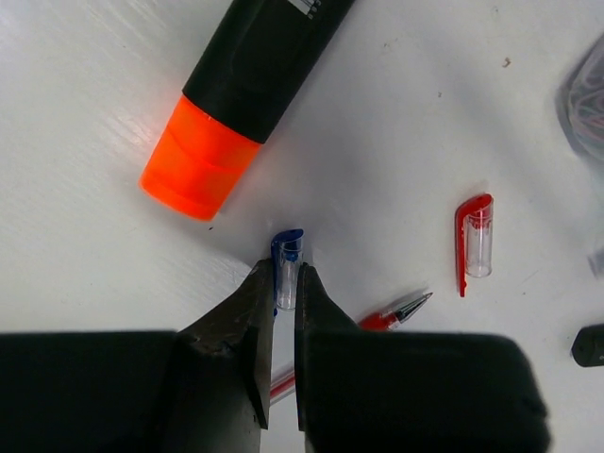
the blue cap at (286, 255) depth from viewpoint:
141 millimeters
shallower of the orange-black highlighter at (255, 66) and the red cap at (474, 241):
the orange-black highlighter
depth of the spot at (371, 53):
112 millimeters
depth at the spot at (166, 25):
102 millimeters
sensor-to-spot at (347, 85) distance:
116 millimeters
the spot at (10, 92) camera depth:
107 millimeters
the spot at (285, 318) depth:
88 millimeters
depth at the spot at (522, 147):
134 millimeters
